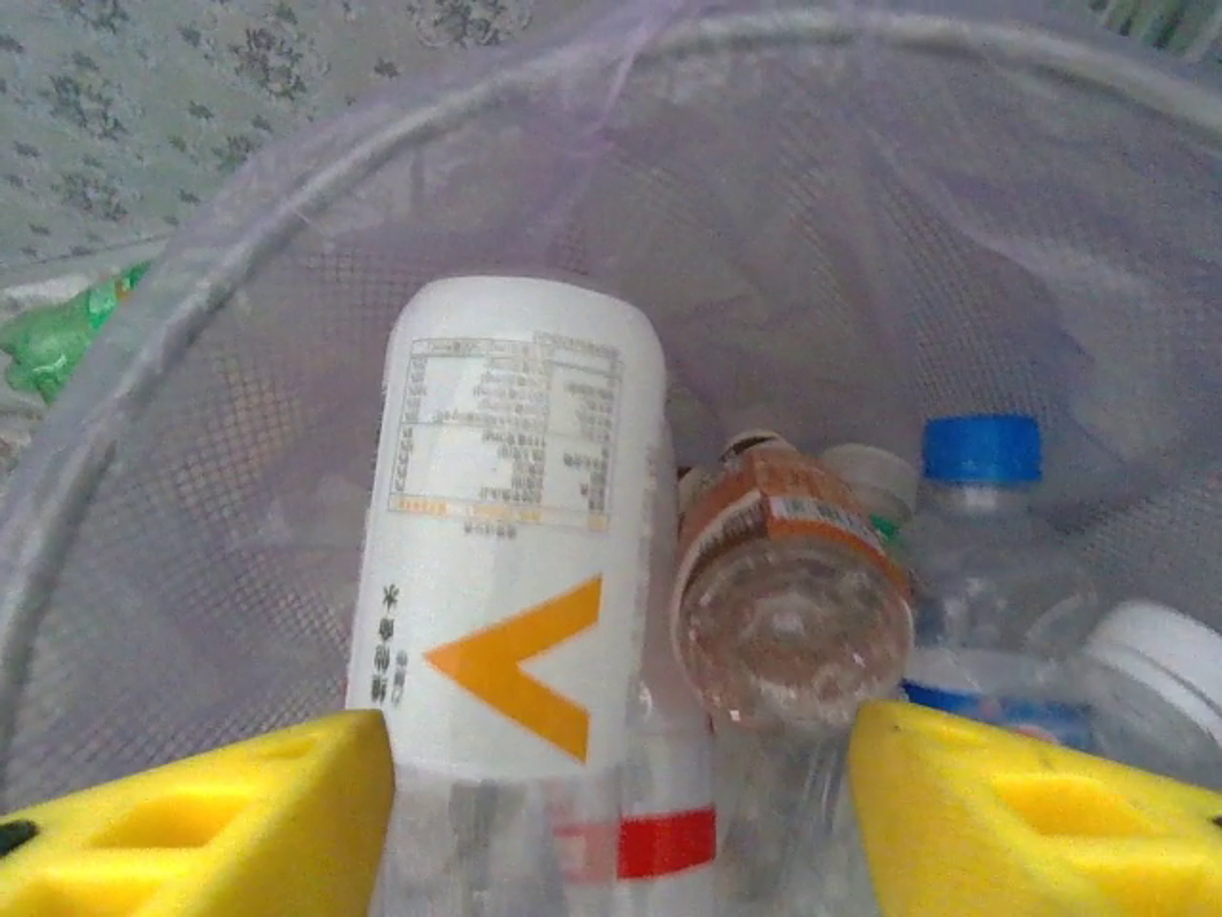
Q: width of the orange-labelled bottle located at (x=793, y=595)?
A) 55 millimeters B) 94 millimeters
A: A
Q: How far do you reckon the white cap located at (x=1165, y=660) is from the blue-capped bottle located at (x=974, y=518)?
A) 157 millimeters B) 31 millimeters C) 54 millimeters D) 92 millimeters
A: C
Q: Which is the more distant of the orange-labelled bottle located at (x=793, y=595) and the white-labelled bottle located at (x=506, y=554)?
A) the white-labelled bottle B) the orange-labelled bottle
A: B
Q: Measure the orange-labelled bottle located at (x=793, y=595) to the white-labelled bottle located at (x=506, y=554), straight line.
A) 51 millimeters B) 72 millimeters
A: B
